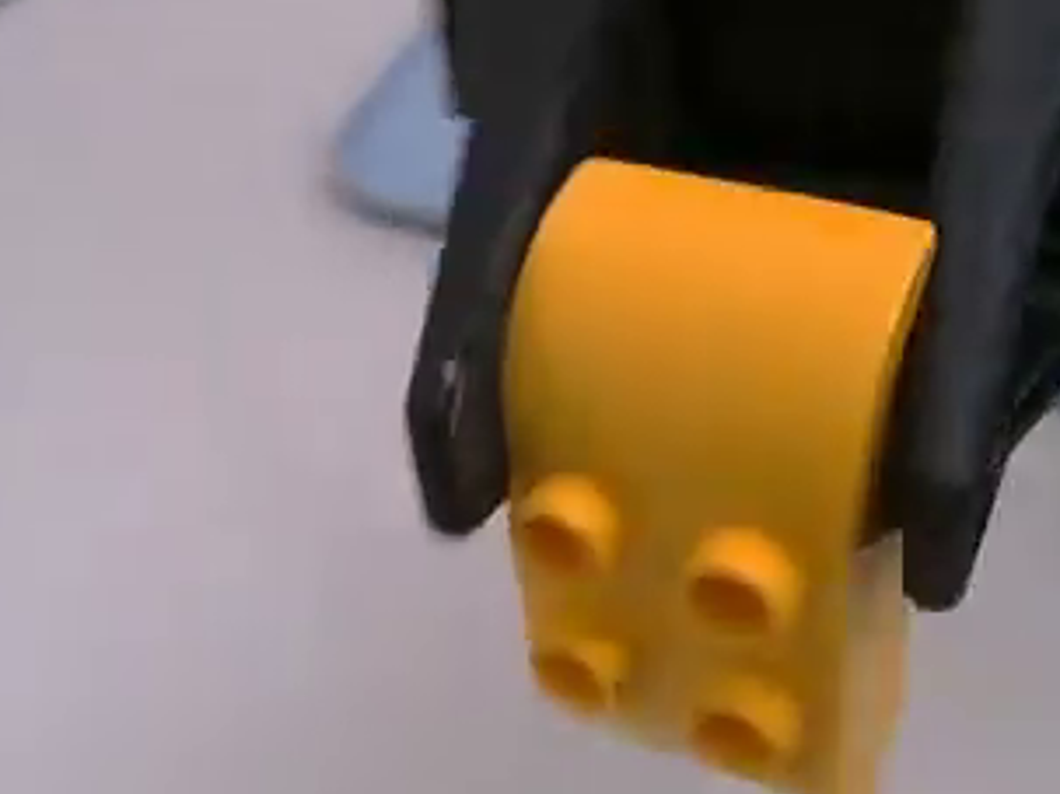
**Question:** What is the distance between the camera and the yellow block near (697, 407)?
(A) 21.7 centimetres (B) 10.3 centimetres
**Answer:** (B)

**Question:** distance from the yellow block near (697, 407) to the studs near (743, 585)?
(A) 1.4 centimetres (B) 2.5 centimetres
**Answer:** (A)

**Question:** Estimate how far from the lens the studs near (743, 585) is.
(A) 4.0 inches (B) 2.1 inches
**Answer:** (A)

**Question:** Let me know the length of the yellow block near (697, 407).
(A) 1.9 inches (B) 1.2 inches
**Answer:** (A)

